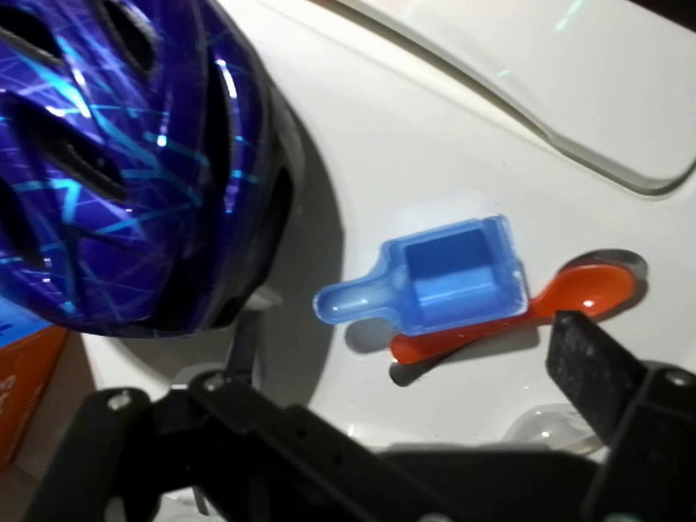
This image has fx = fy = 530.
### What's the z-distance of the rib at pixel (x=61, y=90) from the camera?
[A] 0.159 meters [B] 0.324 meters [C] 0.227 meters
[C]

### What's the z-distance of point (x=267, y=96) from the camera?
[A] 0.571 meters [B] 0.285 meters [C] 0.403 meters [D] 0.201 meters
[B]

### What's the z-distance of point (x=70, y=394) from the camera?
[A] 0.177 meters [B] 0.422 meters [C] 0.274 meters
[B]

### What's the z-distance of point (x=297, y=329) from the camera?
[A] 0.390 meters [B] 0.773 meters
[A]

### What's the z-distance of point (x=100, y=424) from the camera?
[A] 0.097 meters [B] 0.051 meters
[A]

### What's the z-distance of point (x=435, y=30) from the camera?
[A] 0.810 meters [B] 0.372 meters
[B]

